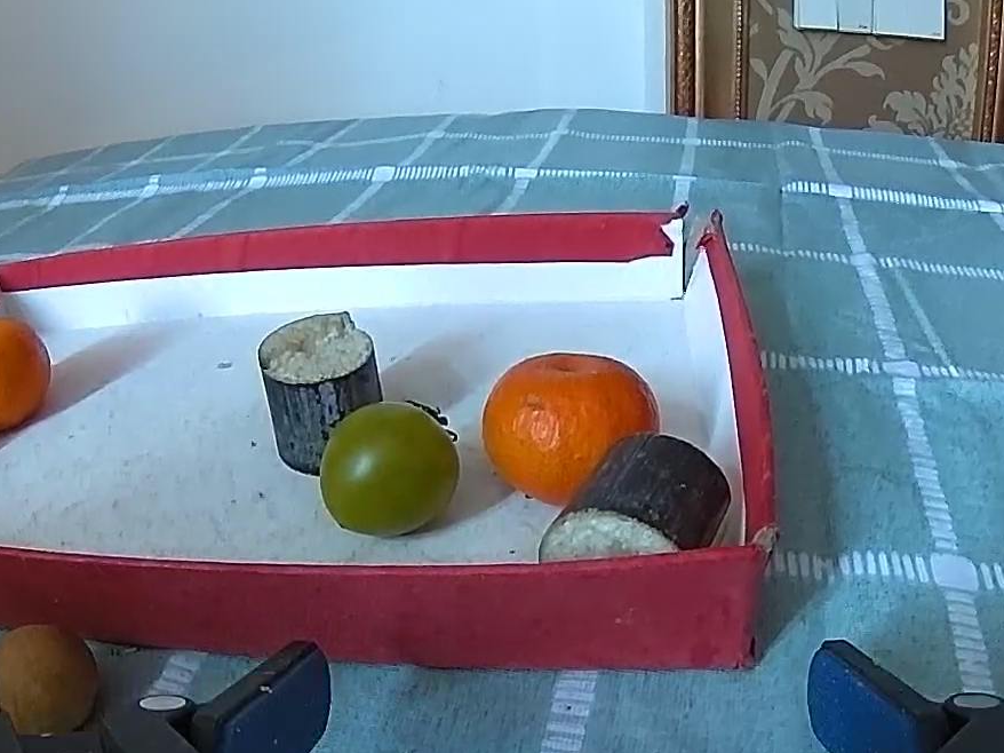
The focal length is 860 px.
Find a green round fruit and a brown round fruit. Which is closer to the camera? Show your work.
Green round fruit: at (391, 458), depth: about 20.1 cm
Brown round fruit: at (41, 675), depth: about 15.2 cm
Compare the depths: 15.2 < 20.1
Answer: brown round fruit
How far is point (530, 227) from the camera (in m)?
0.317
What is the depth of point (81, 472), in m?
0.242
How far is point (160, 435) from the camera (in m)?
0.258
